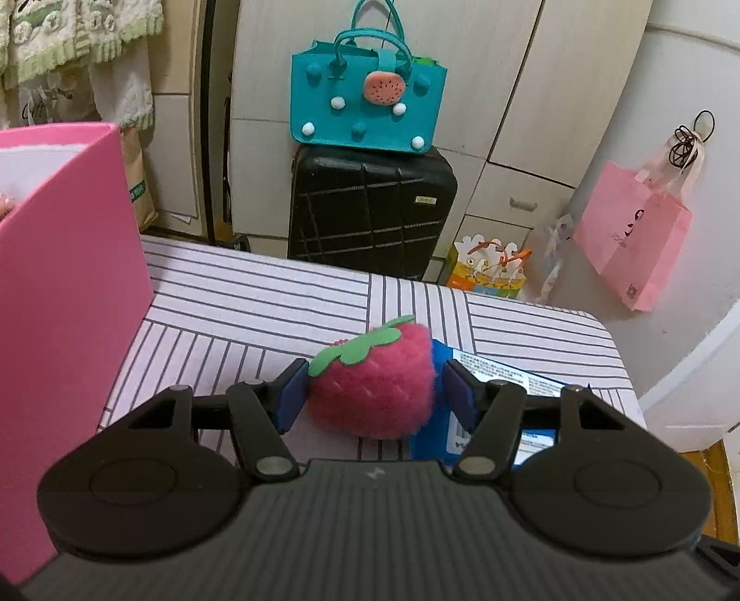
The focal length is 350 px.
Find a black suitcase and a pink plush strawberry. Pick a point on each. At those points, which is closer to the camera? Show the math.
Black suitcase: at (371, 211), depth ≈ 72.6 cm
Pink plush strawberry: at (371, 387), depth ≈ 13.6 cm
Depths: 13.6 < 72.6
Closer to the camera: pink plush strawberry
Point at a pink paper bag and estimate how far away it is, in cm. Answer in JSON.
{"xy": [633, 226], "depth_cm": 62.9}
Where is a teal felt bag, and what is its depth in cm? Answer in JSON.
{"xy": [373, 99], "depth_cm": 58.1}
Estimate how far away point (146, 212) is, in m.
0.88
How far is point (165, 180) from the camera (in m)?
0.98
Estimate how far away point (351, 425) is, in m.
0.14
